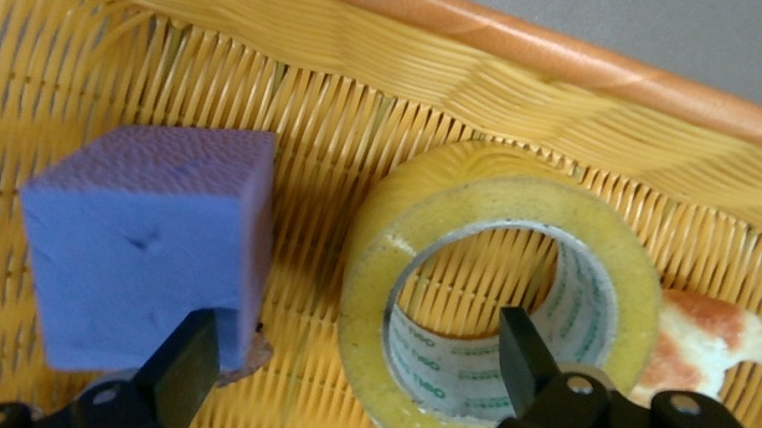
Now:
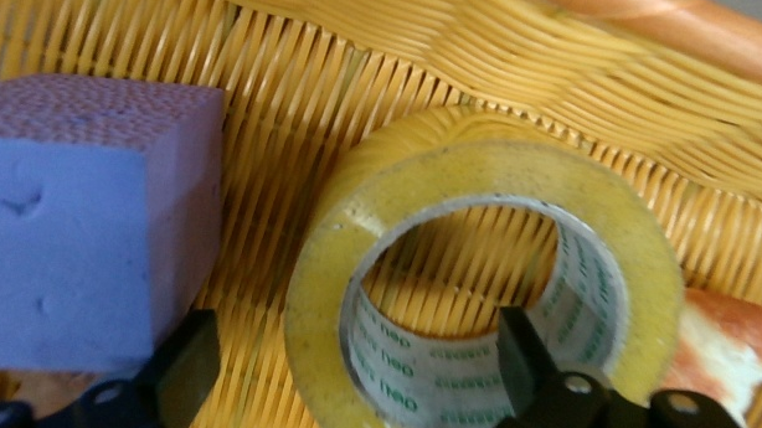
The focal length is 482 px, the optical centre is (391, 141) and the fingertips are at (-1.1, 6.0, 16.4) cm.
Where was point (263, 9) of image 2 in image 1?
[308, 67]
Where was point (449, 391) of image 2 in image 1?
[470, 382]
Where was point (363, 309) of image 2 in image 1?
[394, 314]
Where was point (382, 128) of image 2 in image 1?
[408, 161]
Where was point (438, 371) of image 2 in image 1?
[460, 366]
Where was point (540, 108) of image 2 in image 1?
[540, 141]
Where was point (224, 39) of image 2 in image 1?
[274, 91]
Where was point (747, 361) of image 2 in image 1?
[719, 350]
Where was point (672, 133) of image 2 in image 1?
[649, 162]
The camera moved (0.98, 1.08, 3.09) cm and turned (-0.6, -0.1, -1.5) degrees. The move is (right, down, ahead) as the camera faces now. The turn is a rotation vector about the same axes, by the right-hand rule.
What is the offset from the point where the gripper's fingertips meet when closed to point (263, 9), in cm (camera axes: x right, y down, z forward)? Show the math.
Match in image 1: (308, 67)
Lens distortion: small
With the camera's turn undone = (308, 67) rotated by (0.6, 0.1, 1.5) degrees = (311, 60)
Disparity in y = 60 - 9 = 51 px
Pixels from centre = 60 - 141 = -81 px
Depth = (focal length · move down - pixels from centre · move ahead) / disparity = (482 · 1.08 - (-81) · 3.09) / 51 = (520.56 - (-250.29)) / 51 = 770.85 / 51 = 15.1 cm
Right of the camera = (x - centre x) · depth / focal length = (263 - 391) · 15.1 / 482 = -4.0 cm
Down from the camera = (y - centre y) · depth / focal length = (9 - 141) · 15.1 / 482 = -4.1 cm
Offset = (right, down, depth) - fingertips = (-4.0, -4.1, 15.1) - (-1.1, 6.0, 16.4) = (-2.9, -10.1, -1.3) cm
Between the fingers? no
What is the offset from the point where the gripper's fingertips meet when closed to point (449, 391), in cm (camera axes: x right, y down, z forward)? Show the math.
Match in image 1: (470, 382)
Lens distortion: small
With the camera's turn undone = (470, 382) rotated by (0.6, 0.1, 1.5) degrees = (464, 378)
Disparity in x = 464 - 449 = 15 px
Pixels from centre = 464 - 391 = 73 px
Depth = (focal length · move right - pixels from centre · move ahead) / disparity = (482 · 0.98 - 73 · 3.09) / 15 = (472.36 - 225.57) / 15 = 246.79 / 15 = 16.5 cm
Right of the camera = (x - centre x) · depth / focal length = (449 - 391) · 16.5 / 482 = 2.0 cm
Down from the camera = (y - centre y) · depth / focal length = (391 - 141) · 16.5 / 482 = 8.6 cm
Offset = (right, down, depth) - fingertips = (2.0, 8.6, 16.5) - (-1.1, 6.0, 16.4) = (3.1, 2.6, 0.1) cm
Between the fingers? no
